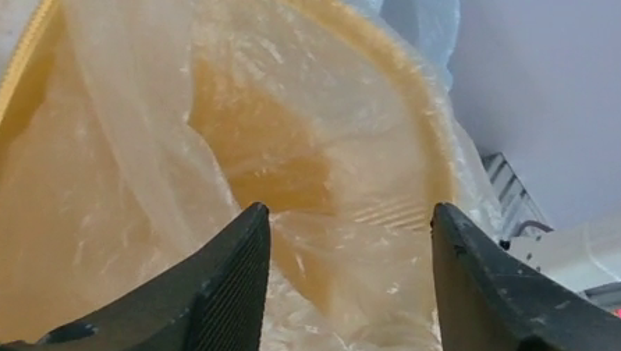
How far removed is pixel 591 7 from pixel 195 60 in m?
0.59

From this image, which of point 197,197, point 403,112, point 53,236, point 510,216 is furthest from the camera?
point 510,216

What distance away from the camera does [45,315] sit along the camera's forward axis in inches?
12.11

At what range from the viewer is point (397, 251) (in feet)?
1.13

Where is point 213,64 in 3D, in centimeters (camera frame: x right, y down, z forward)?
(-6.0, -6.9, 37.6)

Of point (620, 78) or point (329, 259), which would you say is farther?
point (620, 78)

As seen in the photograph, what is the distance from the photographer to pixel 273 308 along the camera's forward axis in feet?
0.80

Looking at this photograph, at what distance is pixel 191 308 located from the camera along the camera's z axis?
0.278ft

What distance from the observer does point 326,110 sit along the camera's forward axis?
383 millimetres

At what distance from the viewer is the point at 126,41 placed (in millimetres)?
258

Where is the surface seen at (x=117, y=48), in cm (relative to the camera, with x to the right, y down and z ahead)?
(-8.1, -5.4, 25.7)

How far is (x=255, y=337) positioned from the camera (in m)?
0.13

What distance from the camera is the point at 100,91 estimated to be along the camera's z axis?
0.846 feet

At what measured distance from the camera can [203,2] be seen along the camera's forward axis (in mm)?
349

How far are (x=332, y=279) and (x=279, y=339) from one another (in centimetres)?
12.9

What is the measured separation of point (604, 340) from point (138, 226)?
9.50 inches

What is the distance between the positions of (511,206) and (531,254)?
0.34 m

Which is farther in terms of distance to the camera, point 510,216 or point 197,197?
point 510,216

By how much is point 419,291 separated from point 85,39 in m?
0.21

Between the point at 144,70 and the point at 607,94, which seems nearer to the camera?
the point at 144,70

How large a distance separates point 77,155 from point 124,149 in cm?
6.7

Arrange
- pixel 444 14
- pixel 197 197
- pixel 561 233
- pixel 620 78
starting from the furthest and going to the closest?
pixel 620 78, pixel 444 14, pixel 561 233, pixel 197 197

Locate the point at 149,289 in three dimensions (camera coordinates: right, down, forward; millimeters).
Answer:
(-24, 17, 92)
